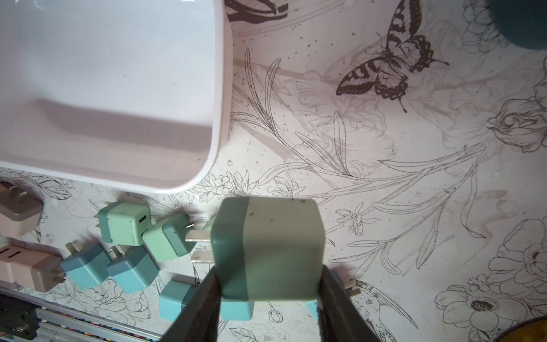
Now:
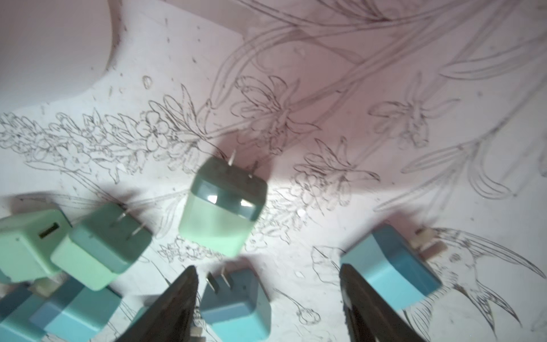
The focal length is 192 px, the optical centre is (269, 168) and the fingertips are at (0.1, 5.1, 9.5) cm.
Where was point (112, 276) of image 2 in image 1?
[174, 257]
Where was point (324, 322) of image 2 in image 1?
[284, 323]
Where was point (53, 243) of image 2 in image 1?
[144, 228]
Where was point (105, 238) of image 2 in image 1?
[181, 236]
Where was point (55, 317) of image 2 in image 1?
[125, 271]
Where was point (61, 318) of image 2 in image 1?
[128, 273]
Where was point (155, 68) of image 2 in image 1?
[236, 159]
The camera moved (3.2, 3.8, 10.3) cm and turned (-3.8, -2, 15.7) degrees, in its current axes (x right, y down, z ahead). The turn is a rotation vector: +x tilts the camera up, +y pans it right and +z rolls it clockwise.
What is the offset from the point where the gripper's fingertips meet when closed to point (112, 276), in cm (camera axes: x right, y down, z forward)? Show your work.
Match in image 1: (174, 257)
Lens distortion: small
With the camera's turn undone = (174, 257) rotated by (3.8, 2, -15.7) degrees = (209, 261)
Parallax in x = 209 − 112 = 97 px
Pixels from centre = 209 − 269 = -60 px
Depth = (focal length × move right − pixels from centre × move ahead) / parallax = (192 × 3.2 − (-60) × 10.3) / 97 = (614.4 − (-618)) / 97 = 1232.4 / 97 = 12.7 cm
Right of the camera ≈ -10.4 cm
Down from the camera ≈ 6.7 cm
Offset = (right, down, depth) − fingertips = (-10.4, 6.7, 12.7) − (0.1, 5.1, 9.5) = (-10.5, 1.6, 3.2) cm
Between the fingers? no
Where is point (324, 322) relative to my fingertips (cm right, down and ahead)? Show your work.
Match in image 1: (284, 323)
Lens distortion: small, but non-square pixels can throw off triangulation
Depth ≈ 17.5 cm
Right of the camera ≈ 5.0 cm
Down from the camera ≈ 13.1 cm
Offset = (right, down, depth) − fingertips = (5.0, 13.1, 17.5) − (0.1, 5.1, 9.5) = (4.9, 8.0, 8.0) cm
Between the fingers? no
